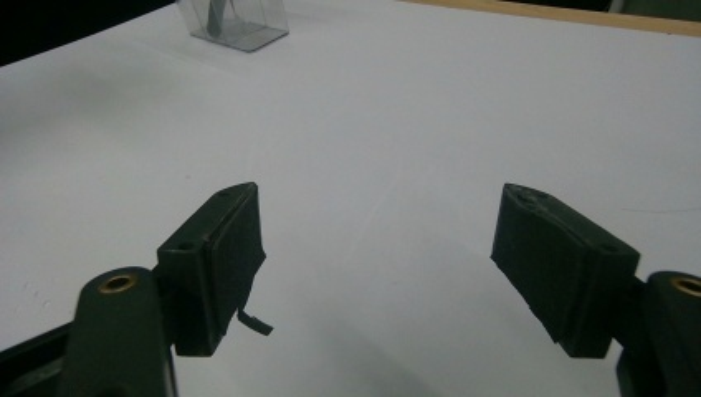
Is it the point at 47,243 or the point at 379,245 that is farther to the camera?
the point at 47,243

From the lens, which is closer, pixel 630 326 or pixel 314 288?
pixel 630 326

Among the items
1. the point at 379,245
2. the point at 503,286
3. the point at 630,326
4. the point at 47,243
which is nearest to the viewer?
the point at 630,326

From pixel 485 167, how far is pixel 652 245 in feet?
0.283

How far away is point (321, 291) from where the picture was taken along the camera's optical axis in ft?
0.548

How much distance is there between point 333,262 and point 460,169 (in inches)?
3.78

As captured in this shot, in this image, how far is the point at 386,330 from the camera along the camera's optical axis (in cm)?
15.1

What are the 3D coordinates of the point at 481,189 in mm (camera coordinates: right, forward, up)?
(75, 201, 6)

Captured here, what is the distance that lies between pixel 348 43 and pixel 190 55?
17.3 centimetres

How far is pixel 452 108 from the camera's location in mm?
260

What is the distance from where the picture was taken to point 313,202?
209 mm

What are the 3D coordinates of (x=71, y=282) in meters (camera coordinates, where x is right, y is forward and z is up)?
(-0.146, 0.188, -0.044)

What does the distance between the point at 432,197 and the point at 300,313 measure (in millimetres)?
95

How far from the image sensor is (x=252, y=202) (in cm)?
9.8

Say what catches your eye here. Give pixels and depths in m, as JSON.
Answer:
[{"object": "holder", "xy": [233, 20], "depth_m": 0.355}]

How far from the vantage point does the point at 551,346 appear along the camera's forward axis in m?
0.138

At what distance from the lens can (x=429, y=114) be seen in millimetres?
258

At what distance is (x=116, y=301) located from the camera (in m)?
0.064
